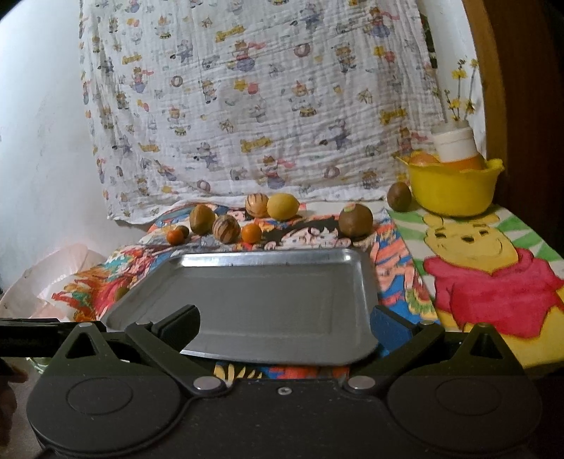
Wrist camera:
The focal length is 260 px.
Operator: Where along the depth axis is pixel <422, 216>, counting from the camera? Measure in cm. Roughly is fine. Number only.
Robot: 45
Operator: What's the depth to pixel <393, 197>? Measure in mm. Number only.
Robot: 468
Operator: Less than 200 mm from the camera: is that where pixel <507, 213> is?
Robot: no
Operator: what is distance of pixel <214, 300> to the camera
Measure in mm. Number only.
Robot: 304
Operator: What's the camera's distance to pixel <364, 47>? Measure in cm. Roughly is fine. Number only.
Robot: 43
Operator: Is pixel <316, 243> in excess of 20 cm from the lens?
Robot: yes
